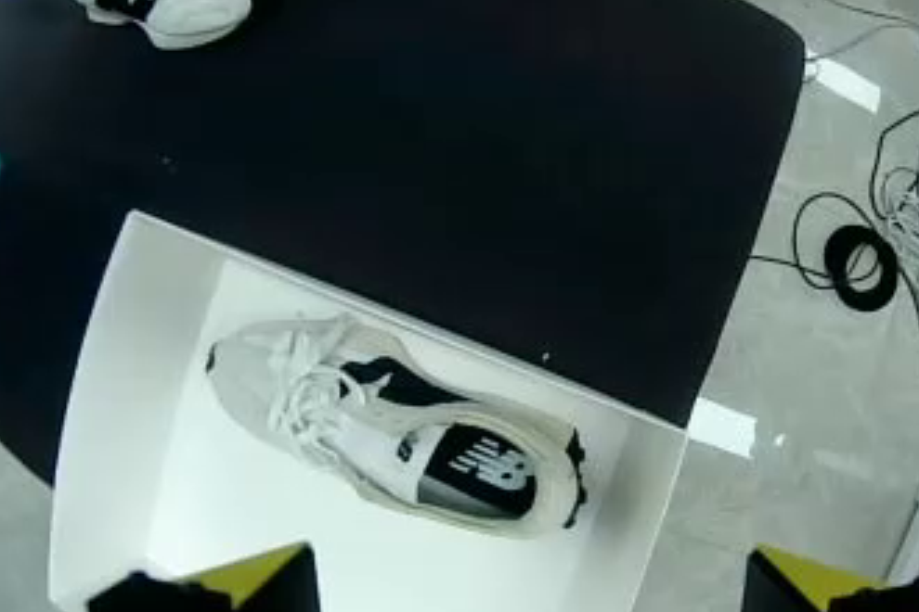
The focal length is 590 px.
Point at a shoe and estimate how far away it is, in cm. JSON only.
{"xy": [330, 390], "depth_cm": 37.3}
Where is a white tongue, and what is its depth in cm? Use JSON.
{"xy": [374, 449], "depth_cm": 35.2}
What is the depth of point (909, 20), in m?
1.183
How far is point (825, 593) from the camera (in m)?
0.084
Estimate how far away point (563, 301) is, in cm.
44.5
